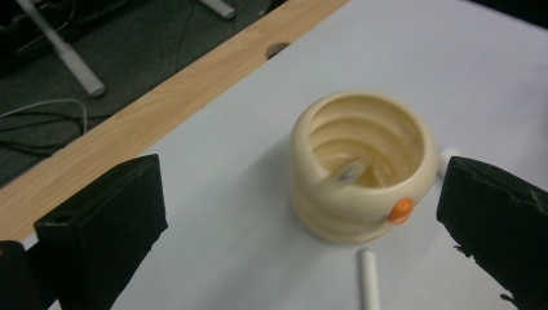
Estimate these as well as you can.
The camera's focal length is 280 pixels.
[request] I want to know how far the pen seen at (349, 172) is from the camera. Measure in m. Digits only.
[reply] 0.179
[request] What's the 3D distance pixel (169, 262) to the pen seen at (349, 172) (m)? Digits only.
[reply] 0.180
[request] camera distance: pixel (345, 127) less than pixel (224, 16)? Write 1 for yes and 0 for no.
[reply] 1
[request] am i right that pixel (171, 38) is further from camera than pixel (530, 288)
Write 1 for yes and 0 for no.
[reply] 1
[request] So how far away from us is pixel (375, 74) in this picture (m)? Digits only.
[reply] 0.356
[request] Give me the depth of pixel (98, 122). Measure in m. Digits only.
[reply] 1.167
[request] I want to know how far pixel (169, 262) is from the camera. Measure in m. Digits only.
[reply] 0.251
